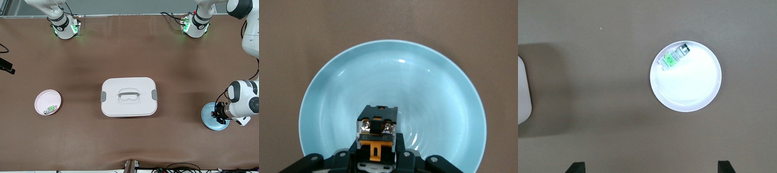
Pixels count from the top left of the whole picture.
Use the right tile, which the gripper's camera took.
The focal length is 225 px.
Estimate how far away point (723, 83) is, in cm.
59.5
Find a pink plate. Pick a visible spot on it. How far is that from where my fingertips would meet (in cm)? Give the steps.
Where the fingertips would meet: at (651, 165), depth: about 16.4 cm
Pink plate: at (694, 89), depth: about 59.6 cm
Forward = object depth - fingertip depth = 59.6 - 16.4 = 43.2 cm
Right of the fingertips: about 8.5 cm
Down from the fingertips: about -4.5 cm
Total distance = sqrt(forward^2 + right^2 + down^2) = sqrt(43.2^2 + 8.5^2 + (-4.5)^2) = 44.3 cm
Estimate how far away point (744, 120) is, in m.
0.606
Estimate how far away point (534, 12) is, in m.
0.587
